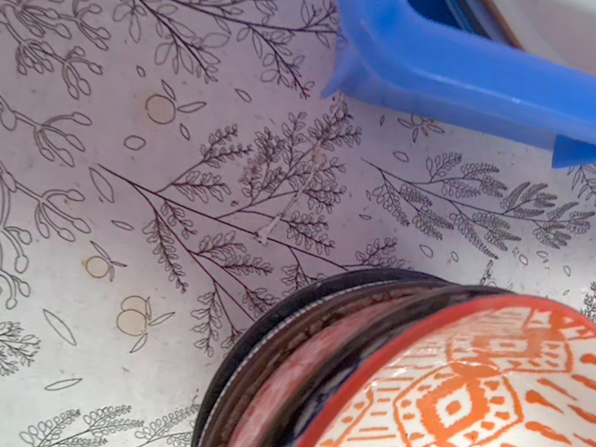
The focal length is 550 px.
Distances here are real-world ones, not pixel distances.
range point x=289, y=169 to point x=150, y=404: 9.7 cm
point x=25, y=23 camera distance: 21.5 cm
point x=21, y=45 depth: 21.5 cm
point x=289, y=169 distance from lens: 22.4 cm
